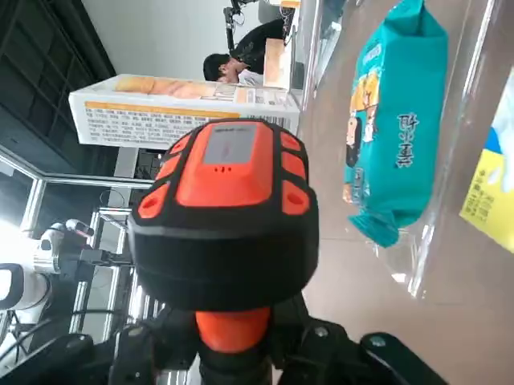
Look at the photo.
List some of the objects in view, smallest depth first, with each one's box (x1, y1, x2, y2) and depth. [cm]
1. yellow and blue package: [460, 70, 514, 253]; 13.2 cm
2. teal snack package: [343, 0, 447, 247]; 14.6 cm
3. white cardboard box: [69, 75, 300, 149]; 20.9 cm

